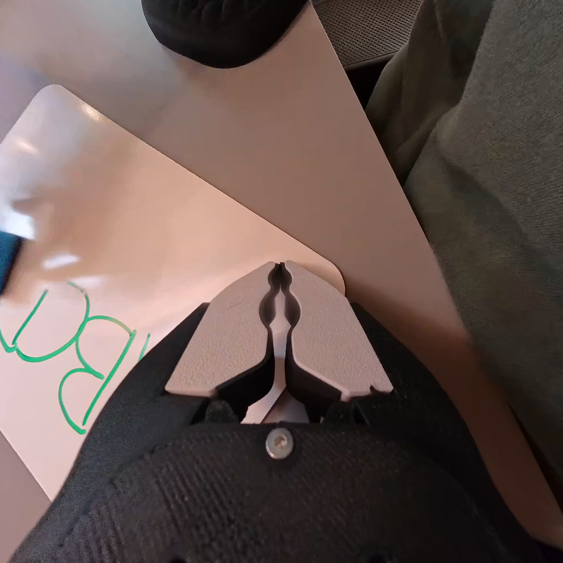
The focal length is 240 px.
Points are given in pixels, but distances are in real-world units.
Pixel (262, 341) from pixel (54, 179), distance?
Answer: 23.9 cm
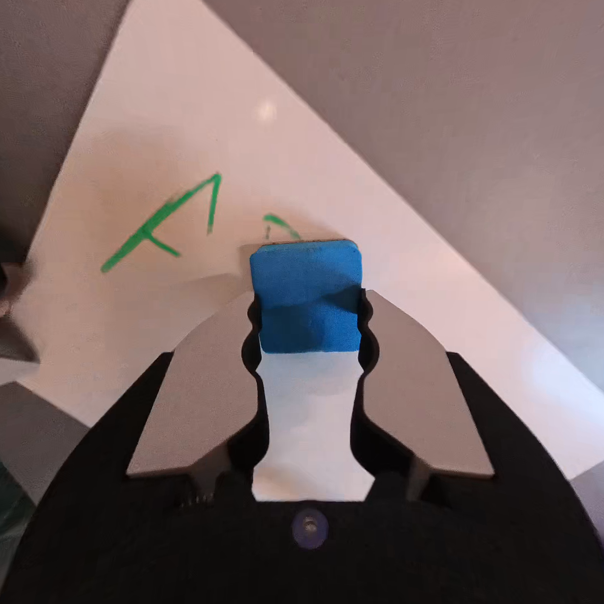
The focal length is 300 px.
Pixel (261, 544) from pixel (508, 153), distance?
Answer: 16.1 cm
